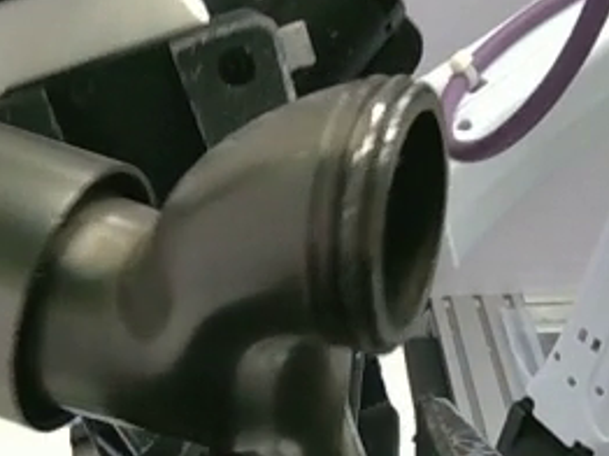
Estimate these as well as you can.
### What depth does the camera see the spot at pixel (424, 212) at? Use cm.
10.7 cm from the camera.

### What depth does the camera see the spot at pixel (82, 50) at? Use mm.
That's 202 mm.

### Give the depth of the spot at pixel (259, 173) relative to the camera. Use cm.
Around 9.4 cm.

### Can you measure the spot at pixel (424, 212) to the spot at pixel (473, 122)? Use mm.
The distance is about 242 mm.

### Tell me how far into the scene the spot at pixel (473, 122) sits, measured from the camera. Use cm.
Its depth is about 34.2 cm.

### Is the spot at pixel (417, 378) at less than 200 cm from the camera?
yes

